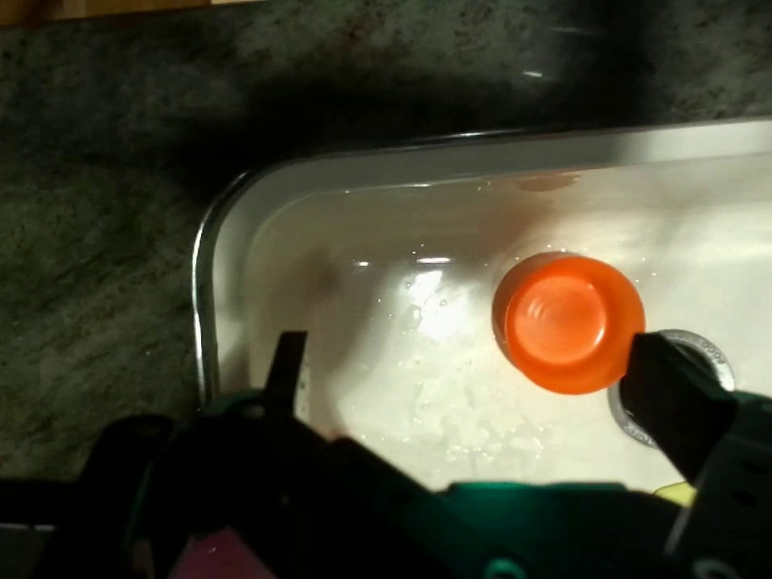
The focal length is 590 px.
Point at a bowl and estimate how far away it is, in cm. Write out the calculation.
Location: (566, 322)
Opposite edges: (535, 384), (594, 259)
Span in the image = √((594 − 535)² + (384 − 259)²) = 138 px
Real span ≈ 12.1 cm
Distance from the camera = focal length × real span ÷ span in the image = 590 × 12.1 ÷ 138 = 51.7 cm
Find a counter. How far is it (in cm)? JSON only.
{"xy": [27, 240], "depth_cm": 36.8}
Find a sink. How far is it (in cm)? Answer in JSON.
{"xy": [758, 210], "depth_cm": 51.6}
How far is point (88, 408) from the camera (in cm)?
37.1
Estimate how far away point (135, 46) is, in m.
0.356
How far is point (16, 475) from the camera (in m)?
0.379
